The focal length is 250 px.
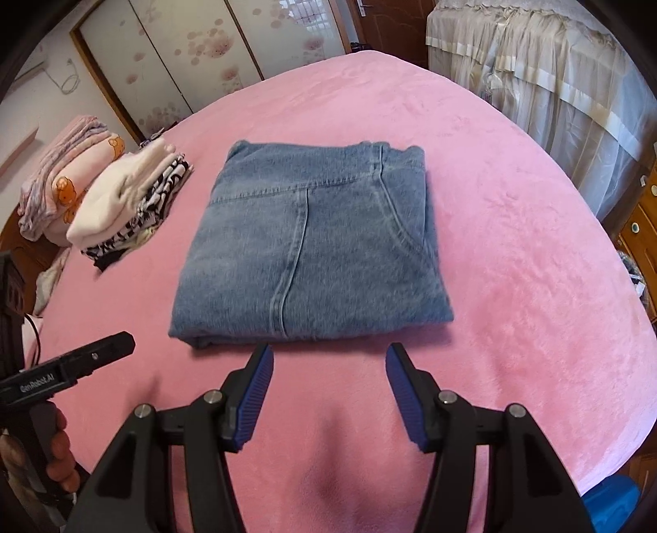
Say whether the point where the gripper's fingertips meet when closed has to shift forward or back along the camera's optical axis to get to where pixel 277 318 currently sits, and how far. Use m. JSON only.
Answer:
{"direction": "forward", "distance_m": 0.070}

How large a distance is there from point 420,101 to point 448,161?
9.06 inches

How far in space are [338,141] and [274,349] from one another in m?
0.335

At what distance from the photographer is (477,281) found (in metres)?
0.195

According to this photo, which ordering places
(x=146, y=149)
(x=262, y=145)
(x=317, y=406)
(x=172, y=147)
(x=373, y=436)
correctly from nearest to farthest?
1. (x=373, y=436)
2. (x=317, y=406)
3. (x=262, y=145)
4. (x=146, y=149)
5. (x=172, y=147)

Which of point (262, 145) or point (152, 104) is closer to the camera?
point (262, 145)

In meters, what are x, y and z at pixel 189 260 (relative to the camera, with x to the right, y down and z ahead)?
(-0.162, -0.026, 0.257)

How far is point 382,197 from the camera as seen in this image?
241 mm

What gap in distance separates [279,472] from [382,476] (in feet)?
0.267

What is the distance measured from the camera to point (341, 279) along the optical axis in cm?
20.7

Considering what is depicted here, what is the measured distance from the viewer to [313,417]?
0.175m

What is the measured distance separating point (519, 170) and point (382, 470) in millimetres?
372

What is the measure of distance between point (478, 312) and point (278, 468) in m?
0.207

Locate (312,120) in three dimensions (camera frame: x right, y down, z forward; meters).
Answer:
(-0.037, -0.344, 0.450)

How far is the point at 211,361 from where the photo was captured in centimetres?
22.6

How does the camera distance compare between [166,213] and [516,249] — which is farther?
[166,213]

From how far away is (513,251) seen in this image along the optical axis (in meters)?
0.195

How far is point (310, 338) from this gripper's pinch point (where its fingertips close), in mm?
85

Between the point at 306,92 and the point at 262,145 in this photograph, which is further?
the point at 306,92

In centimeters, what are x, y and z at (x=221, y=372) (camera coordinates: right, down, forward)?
(-10.5, 8.6, 21.6)

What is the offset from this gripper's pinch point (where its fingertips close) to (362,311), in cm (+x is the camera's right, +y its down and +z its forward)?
(2.4, -1.5, 5.9)

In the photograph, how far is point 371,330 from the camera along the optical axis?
0.604 feet

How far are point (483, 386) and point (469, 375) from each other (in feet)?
0.049

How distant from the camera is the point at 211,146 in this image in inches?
22.65

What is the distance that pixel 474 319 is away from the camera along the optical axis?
18.1cm

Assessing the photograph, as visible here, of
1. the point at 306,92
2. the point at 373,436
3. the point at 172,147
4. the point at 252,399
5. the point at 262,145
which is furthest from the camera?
the point at 306,92

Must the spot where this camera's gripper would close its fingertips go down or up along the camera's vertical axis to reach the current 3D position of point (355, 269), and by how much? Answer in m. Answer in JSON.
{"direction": "up", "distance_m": 0.048}
